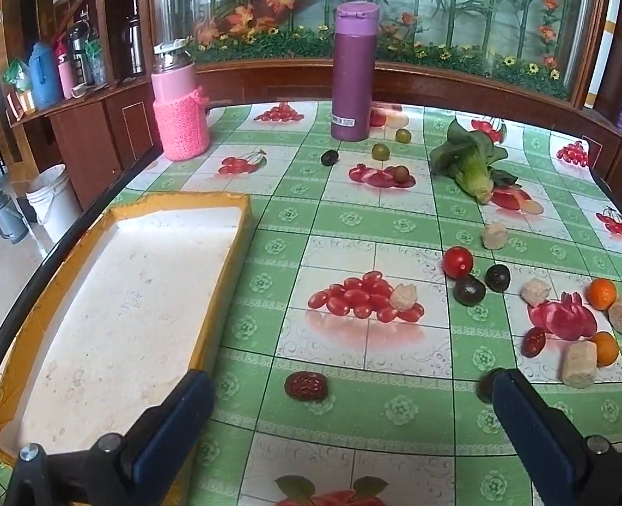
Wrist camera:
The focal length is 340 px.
Estimate the camera's range to the point at column 421, row 127.
Answer: 54.1 centimetres.
Can you tell if the point at column 524, row 255 is closer to the camera than the point at column 445, row 133? Return a boolean.
Answer: True
Work out how far the point at column 248, row 144 is from the camera's viewpoint.
Answer: 51.2 centimetres.
